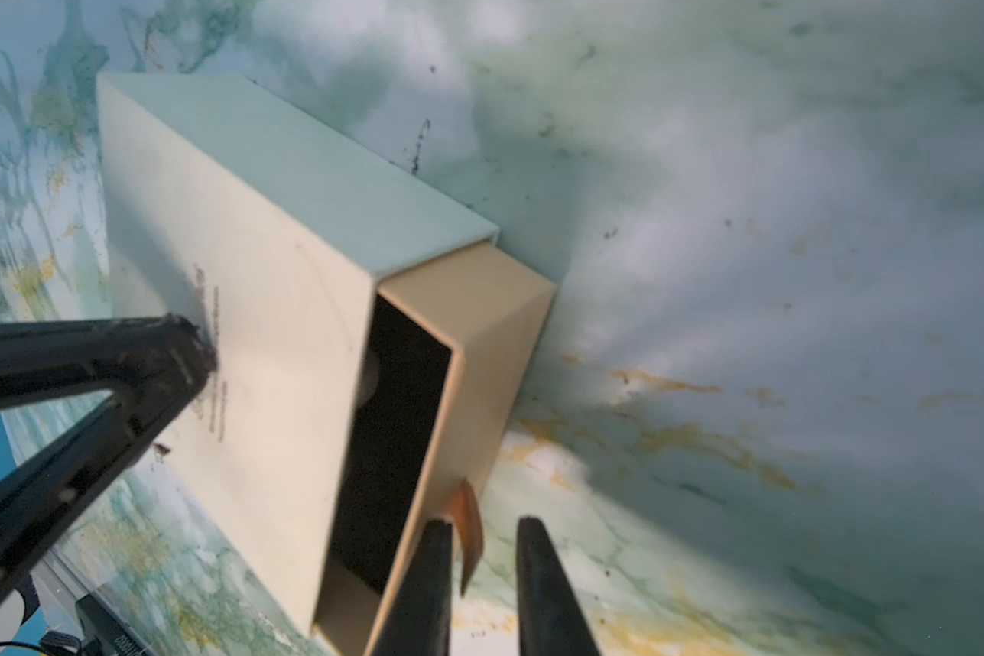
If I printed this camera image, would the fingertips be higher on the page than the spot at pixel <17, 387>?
No.
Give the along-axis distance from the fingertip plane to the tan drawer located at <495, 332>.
Roughly 0.8 centimetres.
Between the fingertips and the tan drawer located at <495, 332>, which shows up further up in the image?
The tan drawer located at <495, 332>.
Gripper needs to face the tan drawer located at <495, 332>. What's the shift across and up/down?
0.4 centimetres right / 3.9 centimetres up.
